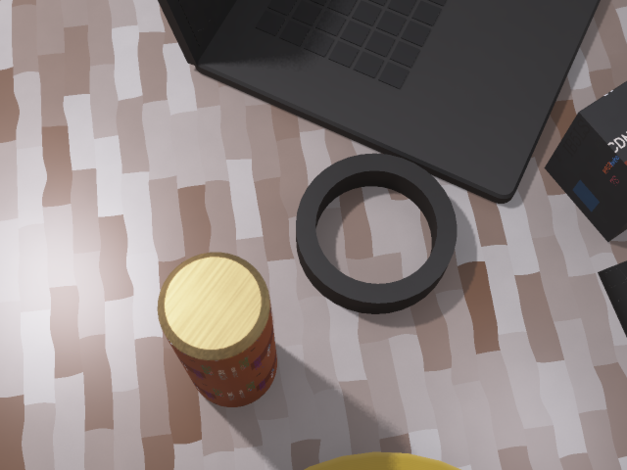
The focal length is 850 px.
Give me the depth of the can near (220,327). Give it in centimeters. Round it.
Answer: approx. 39 cm
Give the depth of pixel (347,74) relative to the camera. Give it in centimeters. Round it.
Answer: approx. 58 cm
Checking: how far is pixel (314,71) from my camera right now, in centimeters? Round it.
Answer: approx. 58 cm
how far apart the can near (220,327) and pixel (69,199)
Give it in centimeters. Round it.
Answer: approx. 22 cm
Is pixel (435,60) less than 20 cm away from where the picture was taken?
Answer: no
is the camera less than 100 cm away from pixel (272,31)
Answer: yes
